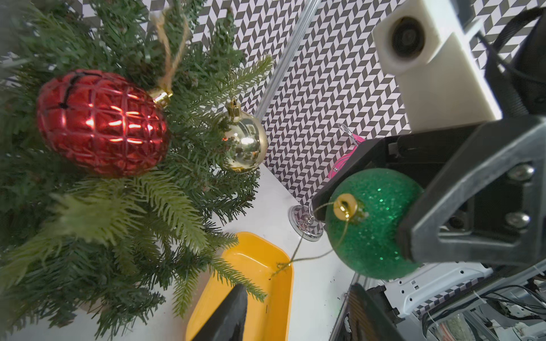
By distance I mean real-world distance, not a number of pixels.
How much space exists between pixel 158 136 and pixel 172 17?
0.193 ft

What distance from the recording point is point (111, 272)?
0.507ft

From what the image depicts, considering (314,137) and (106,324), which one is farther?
(314,137)

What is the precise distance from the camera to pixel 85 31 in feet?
0.45

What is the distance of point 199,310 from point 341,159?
60.9cm

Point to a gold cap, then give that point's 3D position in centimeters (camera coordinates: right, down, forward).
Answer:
(345, 206), at (3.2, 1.4, 9.6)

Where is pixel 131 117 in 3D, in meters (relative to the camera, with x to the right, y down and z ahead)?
(-0.078, -0.029, 0.099)

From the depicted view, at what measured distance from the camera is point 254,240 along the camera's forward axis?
46.1 cm

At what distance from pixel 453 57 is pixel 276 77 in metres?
0.73

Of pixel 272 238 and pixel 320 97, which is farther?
pixel 320 97

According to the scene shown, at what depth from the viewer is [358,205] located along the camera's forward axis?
0.312ft

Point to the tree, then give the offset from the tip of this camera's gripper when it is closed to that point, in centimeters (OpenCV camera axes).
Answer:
(183,203), offset (-7.1, -3.2, 4.2)

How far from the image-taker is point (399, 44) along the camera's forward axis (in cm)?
11.8

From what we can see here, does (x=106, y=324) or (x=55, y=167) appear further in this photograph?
(x=106, y=324)

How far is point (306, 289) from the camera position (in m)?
0.52

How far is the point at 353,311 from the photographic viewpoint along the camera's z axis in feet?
0.27

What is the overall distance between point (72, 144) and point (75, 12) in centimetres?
11.9

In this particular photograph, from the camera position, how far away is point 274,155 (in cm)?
88.6

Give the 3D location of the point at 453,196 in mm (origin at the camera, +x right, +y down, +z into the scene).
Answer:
(73, 8, 81)
